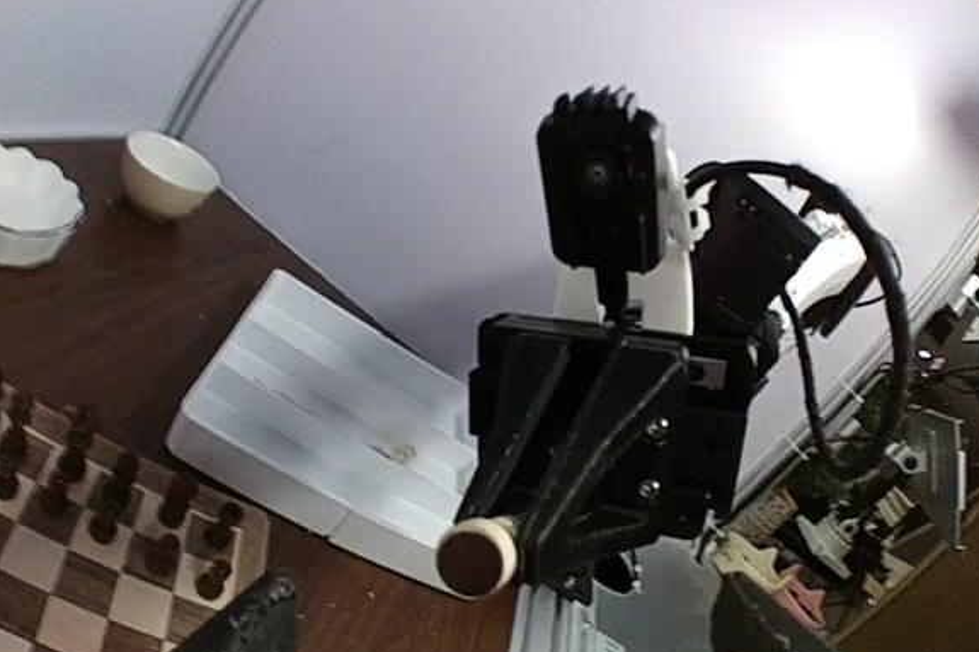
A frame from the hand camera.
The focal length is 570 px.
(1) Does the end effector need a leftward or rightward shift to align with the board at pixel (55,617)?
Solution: left
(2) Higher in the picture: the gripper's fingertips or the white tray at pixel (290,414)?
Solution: the white tray at pixel (290,414)
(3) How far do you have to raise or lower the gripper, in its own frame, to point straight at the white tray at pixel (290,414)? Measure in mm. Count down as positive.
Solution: 160
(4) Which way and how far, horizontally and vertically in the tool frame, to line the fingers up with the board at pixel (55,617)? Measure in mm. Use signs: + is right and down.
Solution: -209, 118
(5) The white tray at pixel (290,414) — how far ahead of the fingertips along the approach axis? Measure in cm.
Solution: 28.7
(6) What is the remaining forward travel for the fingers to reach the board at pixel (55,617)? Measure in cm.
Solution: 4.4
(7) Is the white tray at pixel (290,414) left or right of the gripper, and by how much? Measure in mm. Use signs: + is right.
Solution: -169
